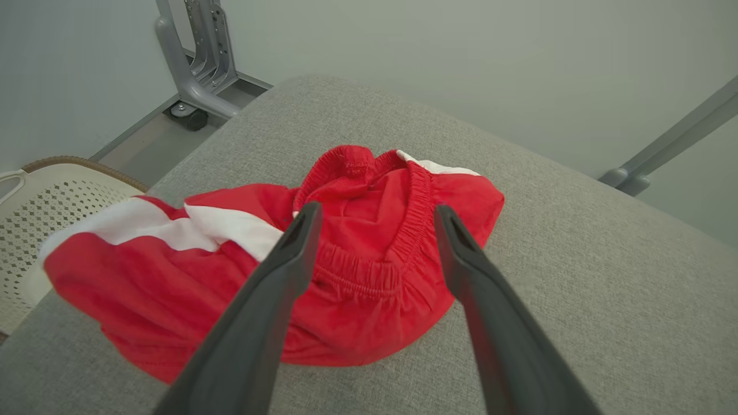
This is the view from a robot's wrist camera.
<question>At what distance from the camera does the spot at pixel (219, 82) appear?</question>
<answer>~23.5 inches</answer>
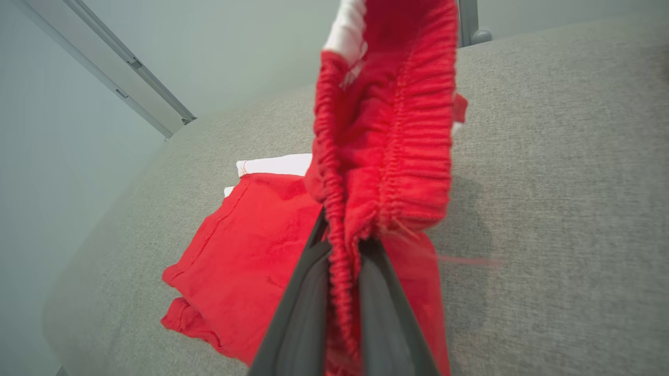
<question>At what distance from the camera does the spot at pixel (120, 39) appear?</question>
<answer>~29.7 inches</answer>
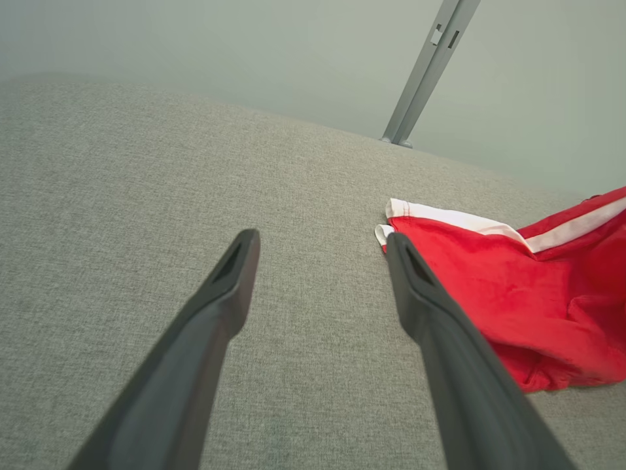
<question>At what distance from the camera does the spot at pixel (2, 321) appear?</question>
<answer>~6.1 inches</answer>
